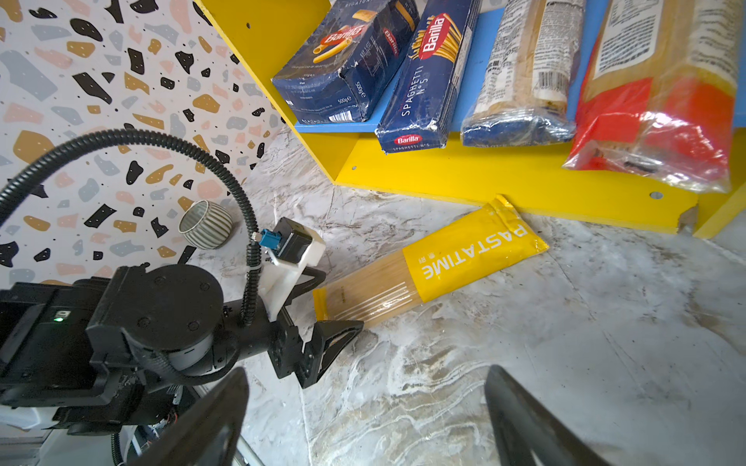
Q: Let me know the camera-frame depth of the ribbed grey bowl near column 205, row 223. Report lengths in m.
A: Maybe 0.56 meters.
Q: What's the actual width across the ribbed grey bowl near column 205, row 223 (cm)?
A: Maybe 11 centimeters.
